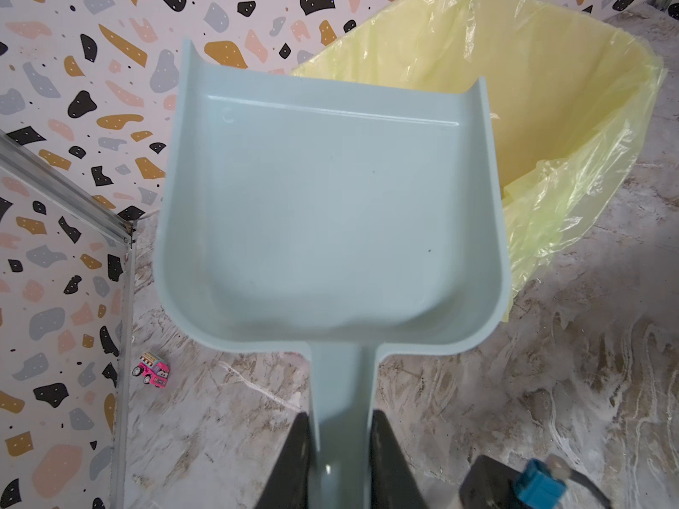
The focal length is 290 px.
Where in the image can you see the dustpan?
(332, 198)

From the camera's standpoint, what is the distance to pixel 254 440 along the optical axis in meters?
0.365

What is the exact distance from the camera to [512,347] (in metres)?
0.355

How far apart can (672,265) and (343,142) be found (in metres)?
0.480

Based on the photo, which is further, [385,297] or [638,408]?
[638,408]

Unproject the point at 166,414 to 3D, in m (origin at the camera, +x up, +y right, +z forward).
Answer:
(-0.218, -0.252, 0.404)

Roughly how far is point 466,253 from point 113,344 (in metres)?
0.634

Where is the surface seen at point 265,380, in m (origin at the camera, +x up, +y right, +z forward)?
(-0.168, -0.106, 0.399)

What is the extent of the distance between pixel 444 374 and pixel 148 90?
0.589 metres

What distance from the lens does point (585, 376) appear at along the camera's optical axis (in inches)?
12.84

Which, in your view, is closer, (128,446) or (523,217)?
(523,217)

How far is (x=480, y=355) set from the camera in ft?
1.177

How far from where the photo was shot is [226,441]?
0.371 metres

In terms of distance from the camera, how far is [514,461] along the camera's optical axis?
30.3 centimetres

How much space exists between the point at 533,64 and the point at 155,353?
22.82 inches

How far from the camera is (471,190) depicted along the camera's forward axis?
0.125m

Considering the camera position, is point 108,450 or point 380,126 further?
point 108,450

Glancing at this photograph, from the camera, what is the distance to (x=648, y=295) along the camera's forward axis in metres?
0.352
